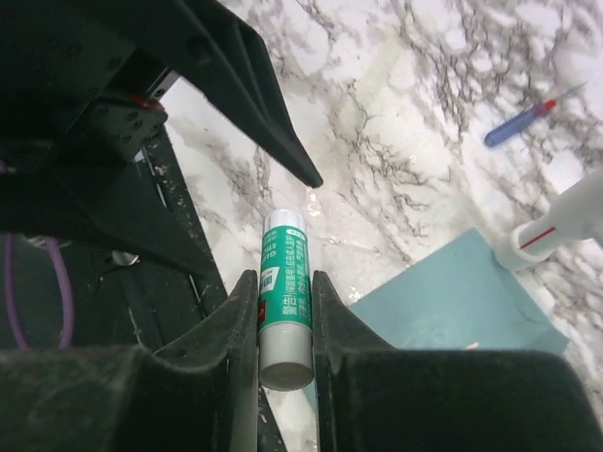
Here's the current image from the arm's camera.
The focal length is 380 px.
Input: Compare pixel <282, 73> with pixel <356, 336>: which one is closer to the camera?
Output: Pixel <356, 336>
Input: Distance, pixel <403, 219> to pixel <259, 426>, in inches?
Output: 12.4 inches
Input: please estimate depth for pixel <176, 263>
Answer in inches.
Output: 7.5 inches
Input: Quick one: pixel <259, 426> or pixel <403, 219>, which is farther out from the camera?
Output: Pixel <403, 219>
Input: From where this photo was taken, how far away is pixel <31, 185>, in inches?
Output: 6.1 inches
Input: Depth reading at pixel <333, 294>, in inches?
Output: 4.5 inches
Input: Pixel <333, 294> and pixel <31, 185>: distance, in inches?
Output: 5.2 inches
